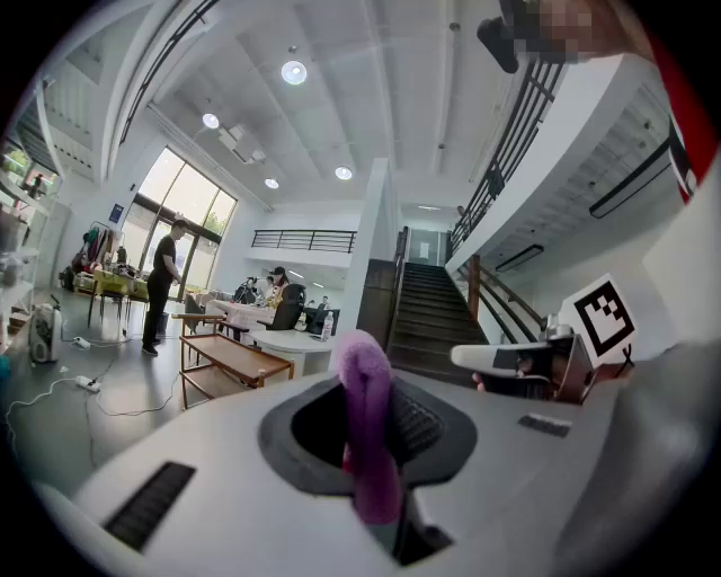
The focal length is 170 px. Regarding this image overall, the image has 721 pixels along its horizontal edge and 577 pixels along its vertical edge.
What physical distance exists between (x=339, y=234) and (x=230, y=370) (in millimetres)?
5049

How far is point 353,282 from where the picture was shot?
82.0cm

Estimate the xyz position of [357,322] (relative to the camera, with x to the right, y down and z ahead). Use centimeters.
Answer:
(-2.0, 16.2, 77.4)

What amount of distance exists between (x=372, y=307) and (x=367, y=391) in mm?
693

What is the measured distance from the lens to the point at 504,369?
10.6cm

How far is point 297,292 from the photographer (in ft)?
4.25

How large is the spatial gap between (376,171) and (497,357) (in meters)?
1.13

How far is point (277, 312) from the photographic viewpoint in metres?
1.09

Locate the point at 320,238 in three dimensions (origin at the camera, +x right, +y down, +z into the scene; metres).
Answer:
(-1.329, -1.592, 5.235)

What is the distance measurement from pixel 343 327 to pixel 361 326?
0.290ft

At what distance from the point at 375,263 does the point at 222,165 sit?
611.3 centimetres

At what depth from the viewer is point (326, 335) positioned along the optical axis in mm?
1177

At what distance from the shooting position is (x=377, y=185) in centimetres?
90.6

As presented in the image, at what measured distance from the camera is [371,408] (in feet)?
0.27

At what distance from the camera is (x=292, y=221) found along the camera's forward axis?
5555 mm

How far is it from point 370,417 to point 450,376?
154.7 cm

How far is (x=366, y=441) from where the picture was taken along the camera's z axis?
0.08 m

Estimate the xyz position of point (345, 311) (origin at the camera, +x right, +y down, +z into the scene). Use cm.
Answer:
(-8.0, 11.3, 80.0)
